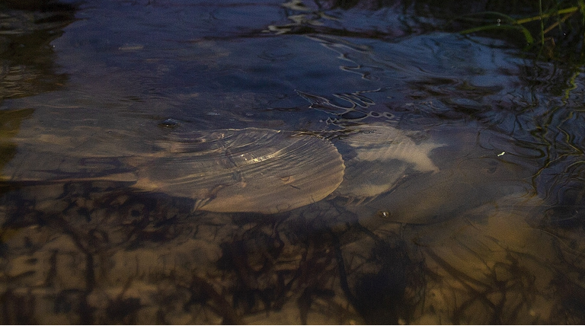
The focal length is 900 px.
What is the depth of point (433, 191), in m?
0.591
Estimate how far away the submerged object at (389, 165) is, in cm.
61.7
